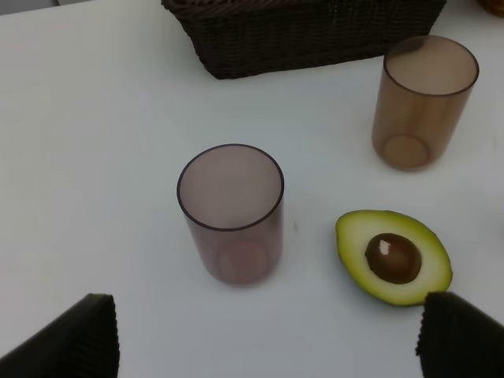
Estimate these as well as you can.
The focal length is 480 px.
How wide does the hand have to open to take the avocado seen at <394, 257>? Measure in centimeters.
About 8 centimeters.
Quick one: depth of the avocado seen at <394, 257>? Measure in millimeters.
340 millimeters.
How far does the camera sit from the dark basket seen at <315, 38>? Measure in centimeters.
Roughly 49 centimeters.
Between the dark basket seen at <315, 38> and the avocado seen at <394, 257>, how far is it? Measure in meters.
About 0.25 meters, straight-line.
